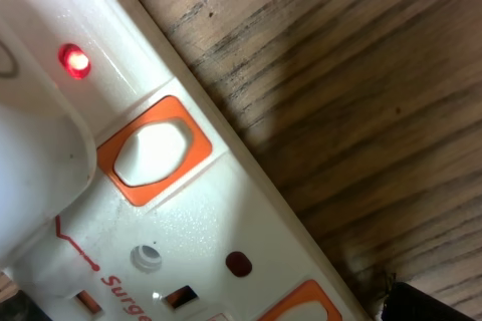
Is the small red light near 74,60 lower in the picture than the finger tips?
no
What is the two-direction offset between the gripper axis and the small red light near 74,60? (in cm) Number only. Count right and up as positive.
-3.0, 6.6
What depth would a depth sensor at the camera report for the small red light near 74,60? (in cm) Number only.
6.4
